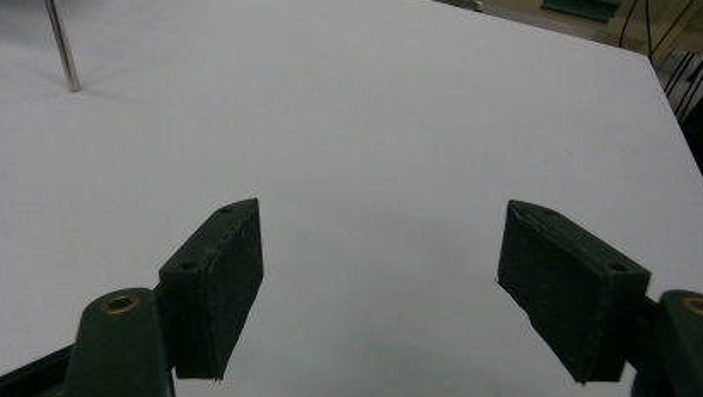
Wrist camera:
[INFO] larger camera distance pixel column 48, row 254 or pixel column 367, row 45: pixel column 367, row 45
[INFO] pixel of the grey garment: not found
